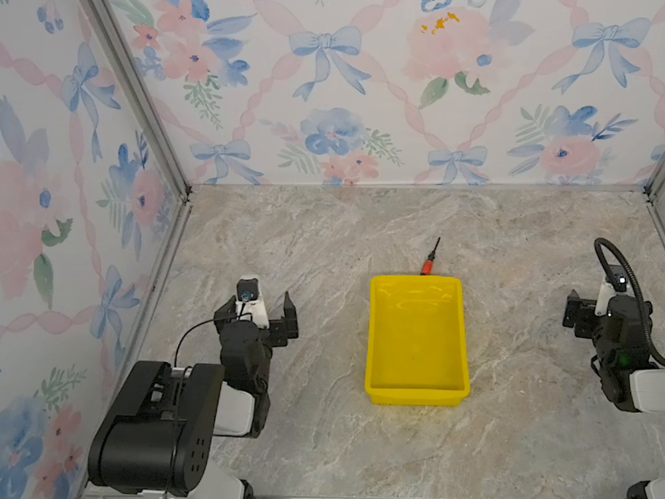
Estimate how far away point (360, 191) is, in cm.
122.7
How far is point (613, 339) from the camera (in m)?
0.75
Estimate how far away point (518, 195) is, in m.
1.22
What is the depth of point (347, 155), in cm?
118.8
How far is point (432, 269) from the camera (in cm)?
107.4
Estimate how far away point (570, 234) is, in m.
1.14
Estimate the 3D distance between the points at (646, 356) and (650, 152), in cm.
63.1
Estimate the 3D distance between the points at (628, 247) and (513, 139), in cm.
35.8
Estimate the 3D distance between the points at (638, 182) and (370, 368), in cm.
85.9
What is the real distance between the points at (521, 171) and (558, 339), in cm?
44.8
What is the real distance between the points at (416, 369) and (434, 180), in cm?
51.0
